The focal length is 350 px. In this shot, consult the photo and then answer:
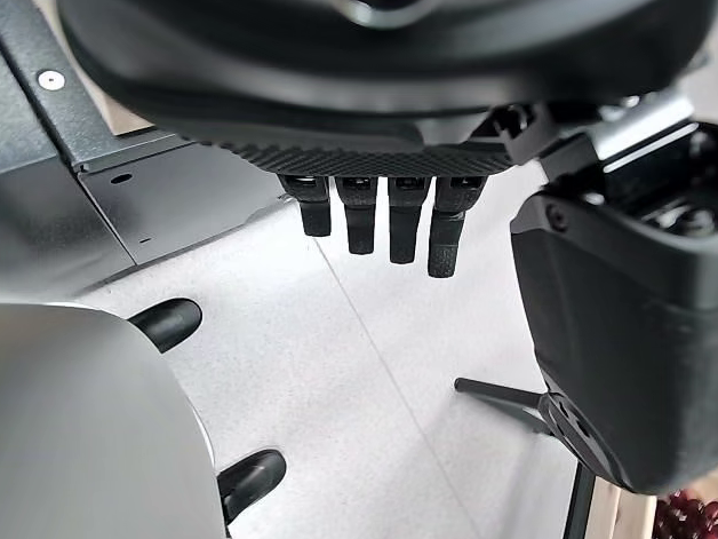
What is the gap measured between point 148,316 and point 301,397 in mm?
267

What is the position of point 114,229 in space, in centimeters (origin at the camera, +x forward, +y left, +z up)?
(29.6, 20.0, 3.3)

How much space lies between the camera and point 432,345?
0.72m

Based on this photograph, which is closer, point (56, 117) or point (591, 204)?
point (591, 204)

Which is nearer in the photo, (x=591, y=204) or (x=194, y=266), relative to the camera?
(x=591, y=204)

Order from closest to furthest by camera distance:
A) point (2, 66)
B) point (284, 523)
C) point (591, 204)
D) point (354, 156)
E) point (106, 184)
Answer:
point (591, 204) < point (354, 156) < point (2, 66) < point (106, 184) < point (284, 523)

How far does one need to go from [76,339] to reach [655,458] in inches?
8.53

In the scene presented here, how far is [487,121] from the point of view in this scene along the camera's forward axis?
6.1 cm

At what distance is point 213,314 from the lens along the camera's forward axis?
56.0 centimetres

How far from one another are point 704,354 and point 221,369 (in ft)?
1.93

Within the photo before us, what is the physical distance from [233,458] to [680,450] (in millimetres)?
602

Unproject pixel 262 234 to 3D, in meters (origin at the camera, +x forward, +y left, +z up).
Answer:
(0.609, 0.166, 0.062)

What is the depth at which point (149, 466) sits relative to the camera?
0.520 ft

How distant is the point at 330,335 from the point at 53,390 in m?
0.50

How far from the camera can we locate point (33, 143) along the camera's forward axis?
0.16m

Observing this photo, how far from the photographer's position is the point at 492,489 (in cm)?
72.8

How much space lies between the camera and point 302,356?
605 mm

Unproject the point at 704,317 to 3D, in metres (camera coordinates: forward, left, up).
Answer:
(0.045, -0.048, -0.007)

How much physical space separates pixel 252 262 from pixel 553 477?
875 mm

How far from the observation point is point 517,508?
75.2cm

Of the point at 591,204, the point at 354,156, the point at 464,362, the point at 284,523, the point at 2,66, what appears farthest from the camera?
the point at 464,362

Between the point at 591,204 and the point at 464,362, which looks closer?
the point at 591,204

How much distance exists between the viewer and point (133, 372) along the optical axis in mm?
183
